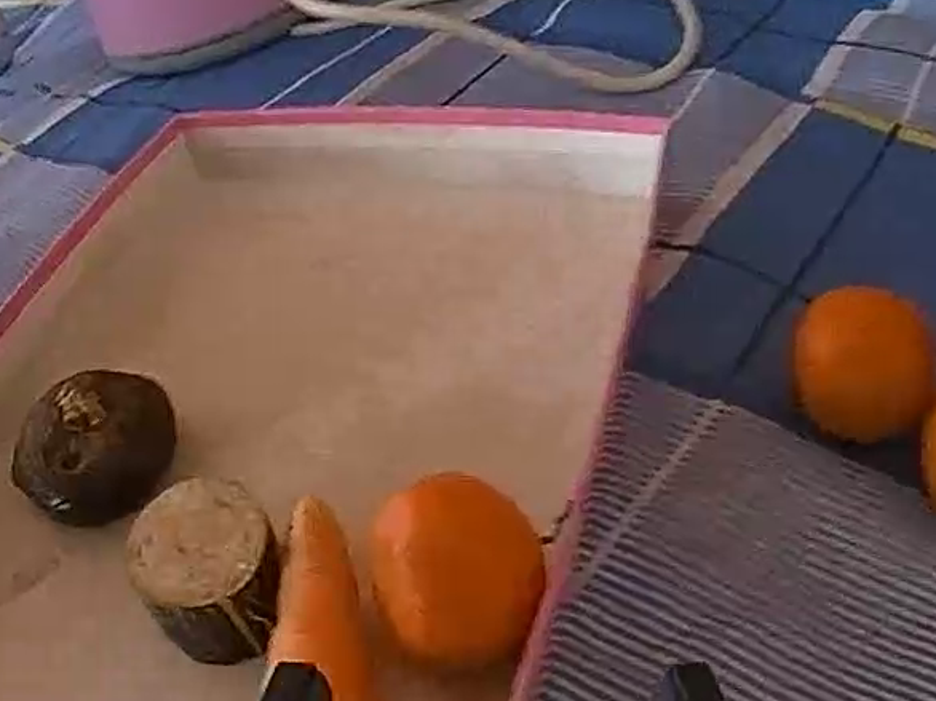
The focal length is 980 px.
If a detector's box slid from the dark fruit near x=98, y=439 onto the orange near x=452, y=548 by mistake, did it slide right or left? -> Right.
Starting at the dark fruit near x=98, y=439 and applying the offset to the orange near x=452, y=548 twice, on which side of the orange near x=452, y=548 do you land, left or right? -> Right.
